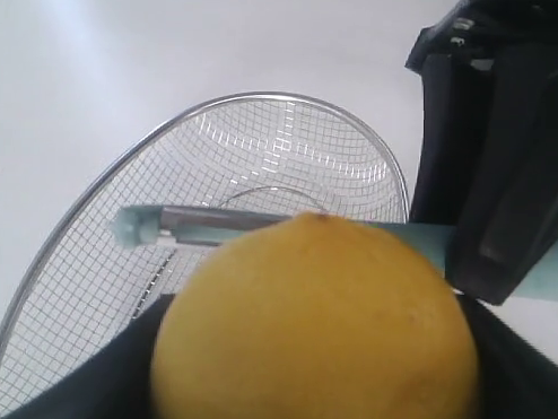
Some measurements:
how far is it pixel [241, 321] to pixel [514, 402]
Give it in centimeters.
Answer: 4.1 cm
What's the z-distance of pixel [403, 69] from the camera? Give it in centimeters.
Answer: 49.4 cm
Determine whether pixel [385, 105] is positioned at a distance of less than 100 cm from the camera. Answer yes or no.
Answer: yes
